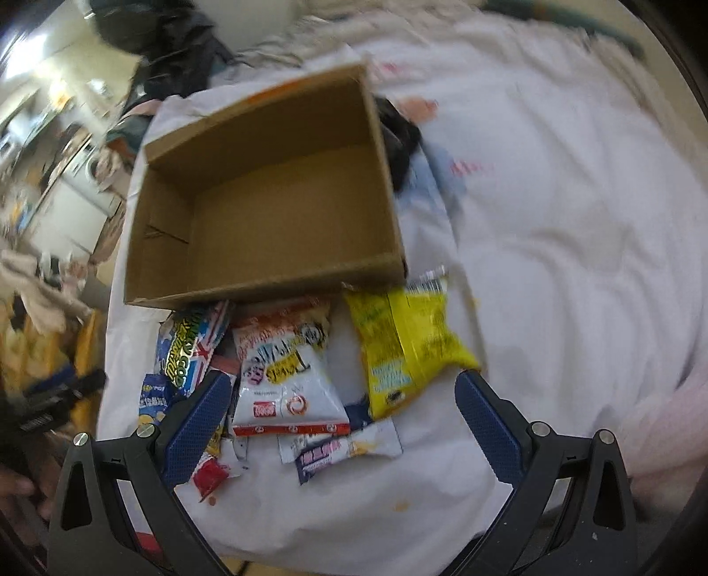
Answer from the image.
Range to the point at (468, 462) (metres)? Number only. 0.151
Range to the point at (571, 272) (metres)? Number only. 0.173
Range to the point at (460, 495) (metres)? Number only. 0.140
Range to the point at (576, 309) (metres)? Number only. 0.160
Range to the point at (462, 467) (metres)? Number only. 0.151
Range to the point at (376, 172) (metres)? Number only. 0.263
